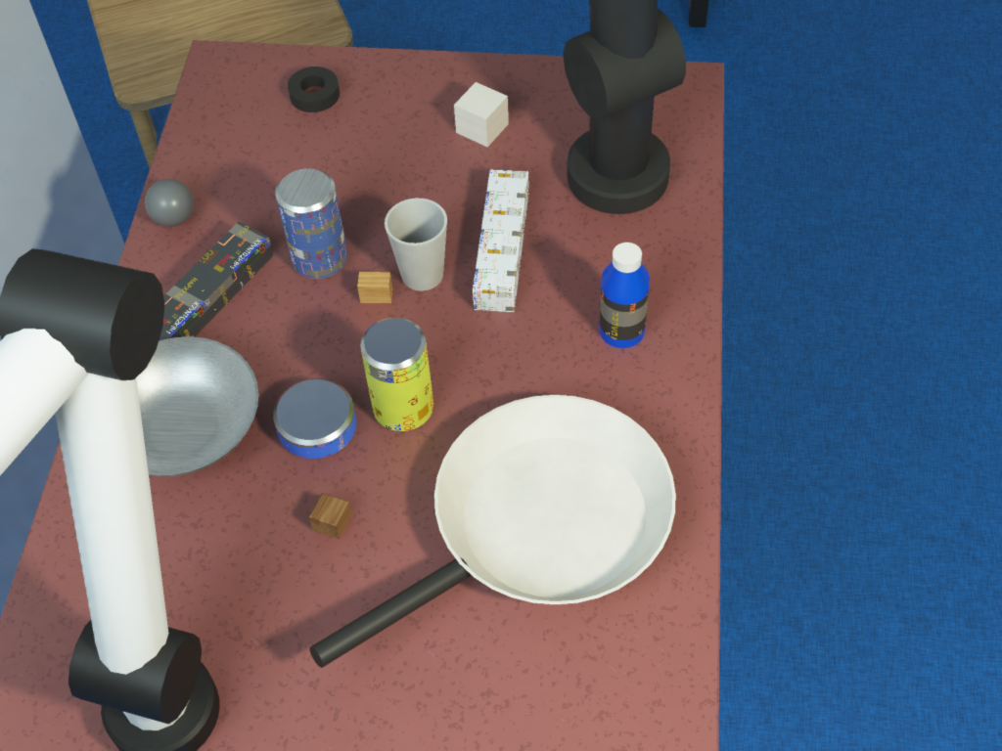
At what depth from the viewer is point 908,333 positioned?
2.64 m

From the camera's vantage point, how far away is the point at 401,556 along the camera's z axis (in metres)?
1.39

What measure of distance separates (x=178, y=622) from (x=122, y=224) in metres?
1.69

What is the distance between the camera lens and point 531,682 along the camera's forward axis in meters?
1.30

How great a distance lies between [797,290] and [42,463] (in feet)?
4.84

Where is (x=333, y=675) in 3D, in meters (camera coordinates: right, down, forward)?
(-0.160, 0.287, 1.315)

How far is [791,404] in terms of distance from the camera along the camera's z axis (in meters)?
2.56

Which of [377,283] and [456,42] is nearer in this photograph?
[377,283]

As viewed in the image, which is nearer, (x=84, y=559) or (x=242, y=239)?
(x=84, y=559)

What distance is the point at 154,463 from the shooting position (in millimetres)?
1446

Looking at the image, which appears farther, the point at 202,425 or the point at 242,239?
the point at 242,239

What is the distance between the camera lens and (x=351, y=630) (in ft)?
4.16

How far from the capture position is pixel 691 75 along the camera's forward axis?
177.2 cm

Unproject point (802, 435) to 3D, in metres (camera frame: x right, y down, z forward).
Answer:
(0.553, 0.110, 2.520)

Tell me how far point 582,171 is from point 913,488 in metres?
1.13

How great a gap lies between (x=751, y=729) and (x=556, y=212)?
1.00m

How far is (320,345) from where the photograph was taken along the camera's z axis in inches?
60.70
